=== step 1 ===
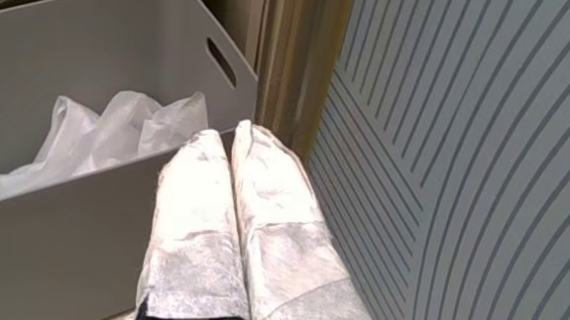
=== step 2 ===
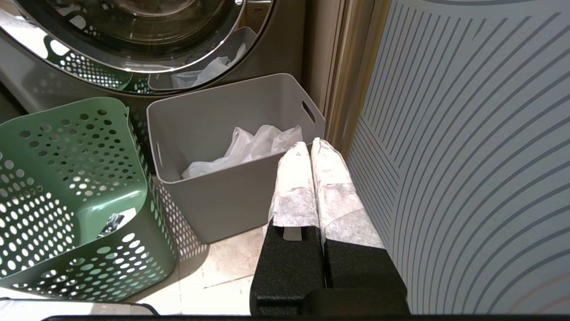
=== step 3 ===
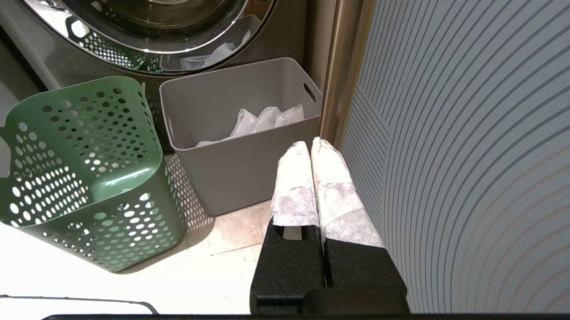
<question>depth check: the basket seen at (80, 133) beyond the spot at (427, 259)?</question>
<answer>yes</answer>
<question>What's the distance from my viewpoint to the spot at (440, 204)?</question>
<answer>13 inches</answer>
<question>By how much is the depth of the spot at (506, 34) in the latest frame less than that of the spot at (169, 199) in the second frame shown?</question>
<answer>23 inches</answer>
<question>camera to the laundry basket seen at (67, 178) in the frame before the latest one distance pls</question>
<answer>28 inches</answer>
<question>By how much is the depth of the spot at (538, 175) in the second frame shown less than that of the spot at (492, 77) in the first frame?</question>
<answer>4 inches</answer>
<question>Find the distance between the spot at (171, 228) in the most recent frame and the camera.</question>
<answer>25 inches</answer>
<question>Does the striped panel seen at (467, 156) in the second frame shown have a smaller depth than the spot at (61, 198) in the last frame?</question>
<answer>yes</answer>
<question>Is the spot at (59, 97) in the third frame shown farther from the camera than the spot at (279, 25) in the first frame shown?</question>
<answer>yes</answer>
